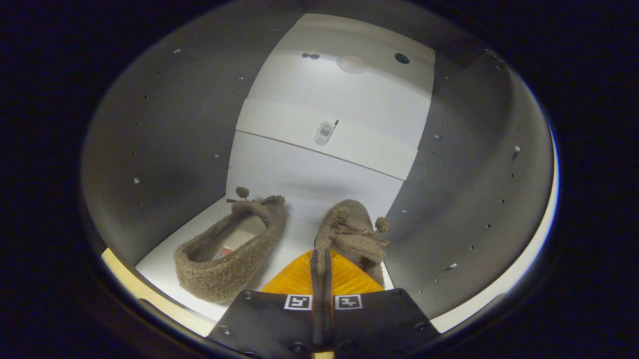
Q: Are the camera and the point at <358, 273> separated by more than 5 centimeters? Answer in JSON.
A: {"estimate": true}
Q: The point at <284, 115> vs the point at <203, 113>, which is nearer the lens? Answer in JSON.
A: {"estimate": "point at <203, 113>"}
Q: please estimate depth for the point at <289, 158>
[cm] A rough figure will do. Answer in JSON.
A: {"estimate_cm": 28}
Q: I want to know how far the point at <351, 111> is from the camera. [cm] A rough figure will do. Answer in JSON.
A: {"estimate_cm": 26}
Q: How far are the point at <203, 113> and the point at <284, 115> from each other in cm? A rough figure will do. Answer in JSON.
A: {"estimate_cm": 14}
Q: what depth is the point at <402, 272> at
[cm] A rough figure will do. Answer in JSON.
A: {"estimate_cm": 19}
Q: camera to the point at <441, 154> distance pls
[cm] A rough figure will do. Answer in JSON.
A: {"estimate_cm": 20}
